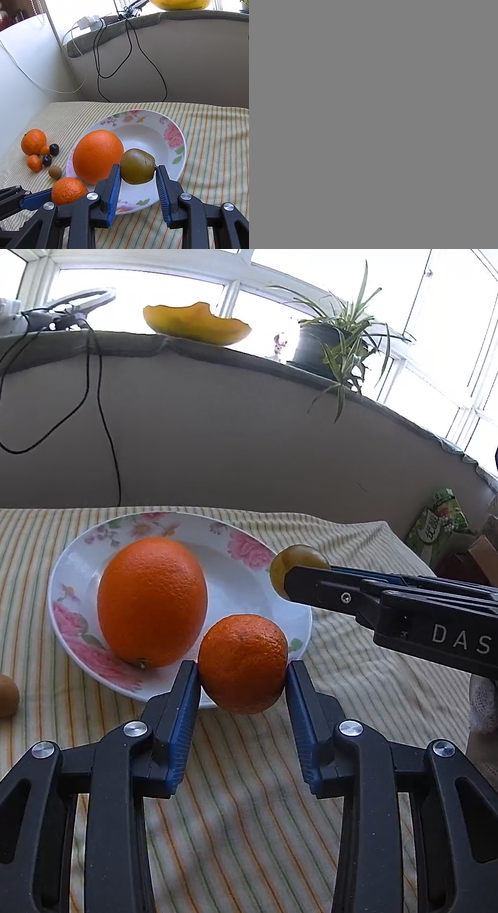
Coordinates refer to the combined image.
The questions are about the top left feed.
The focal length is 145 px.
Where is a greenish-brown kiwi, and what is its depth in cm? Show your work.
Position in the image: (138, 166)
Endpoints: (137, 148), (137, 184)
Apparent span = 184 − 148 = 36 px
Physical span ≈ 3.0 cm
Depth = focal length × physical span ÷ apparent span = 145 × 3.0 ÷ 36 = 12.1 cm
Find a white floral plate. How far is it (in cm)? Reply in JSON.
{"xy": [173, 162], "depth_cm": 17.2}
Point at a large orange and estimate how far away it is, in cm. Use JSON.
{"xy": [98, 155], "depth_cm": 16.5}
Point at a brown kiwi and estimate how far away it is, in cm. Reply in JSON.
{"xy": [55, 172], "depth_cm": 22.2}
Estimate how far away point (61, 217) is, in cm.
6.1
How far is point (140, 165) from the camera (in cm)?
11.1
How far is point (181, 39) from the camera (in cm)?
33.4
